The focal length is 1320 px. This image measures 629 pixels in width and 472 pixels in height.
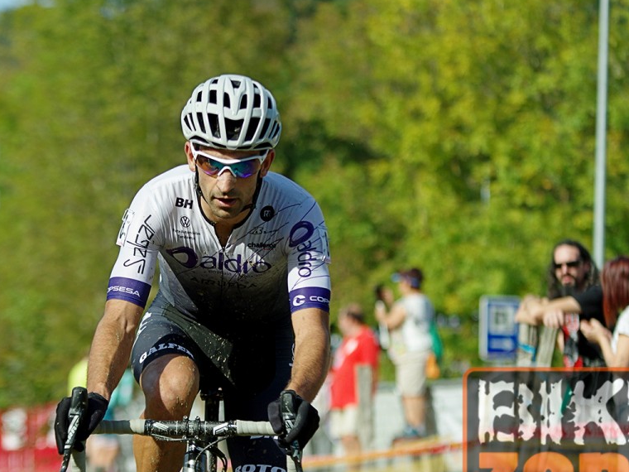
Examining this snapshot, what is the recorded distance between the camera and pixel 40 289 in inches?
1188

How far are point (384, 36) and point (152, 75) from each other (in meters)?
7.44

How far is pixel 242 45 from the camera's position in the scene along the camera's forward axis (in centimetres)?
3050

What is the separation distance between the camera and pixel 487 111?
3063 centimetres

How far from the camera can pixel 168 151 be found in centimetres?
3039

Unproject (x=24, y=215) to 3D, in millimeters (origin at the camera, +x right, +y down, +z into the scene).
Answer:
(-7030, -492, 31657)

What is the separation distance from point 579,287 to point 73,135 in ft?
78.8

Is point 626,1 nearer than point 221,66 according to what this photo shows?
Yes

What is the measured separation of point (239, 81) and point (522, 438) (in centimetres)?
298

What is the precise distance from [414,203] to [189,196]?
2933cm

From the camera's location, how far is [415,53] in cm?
3341

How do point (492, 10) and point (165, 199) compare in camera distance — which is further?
point (492, 10)

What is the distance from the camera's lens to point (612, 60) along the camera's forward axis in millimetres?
23994

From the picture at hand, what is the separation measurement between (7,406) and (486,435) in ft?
29.9

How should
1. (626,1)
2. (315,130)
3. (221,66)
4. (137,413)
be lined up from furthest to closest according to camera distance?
(315,130) > (221,66) > (626,1) > (137,413)

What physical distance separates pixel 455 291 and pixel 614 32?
9.54 meters

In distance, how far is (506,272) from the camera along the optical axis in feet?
94.4

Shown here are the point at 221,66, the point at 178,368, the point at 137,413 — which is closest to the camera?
the point at 178,368

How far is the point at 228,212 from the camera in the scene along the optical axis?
4862mm

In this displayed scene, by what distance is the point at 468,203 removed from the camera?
1307 inches

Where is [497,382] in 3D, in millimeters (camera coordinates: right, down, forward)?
(1009, 805, 7303)

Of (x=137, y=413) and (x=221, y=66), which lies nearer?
(x=137, y=413)

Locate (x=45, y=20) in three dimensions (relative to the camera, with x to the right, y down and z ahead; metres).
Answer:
(-6.51, -5.22, 31.62)
